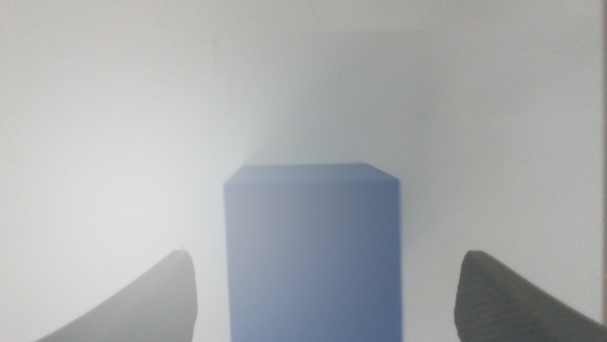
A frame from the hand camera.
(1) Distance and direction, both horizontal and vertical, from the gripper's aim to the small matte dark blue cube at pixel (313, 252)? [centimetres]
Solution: 0.3 centimeters to the left and 1.2 centimeters up should do it.
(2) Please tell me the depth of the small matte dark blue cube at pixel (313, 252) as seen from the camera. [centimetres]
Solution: I'd estimate 11.4 centimeters.
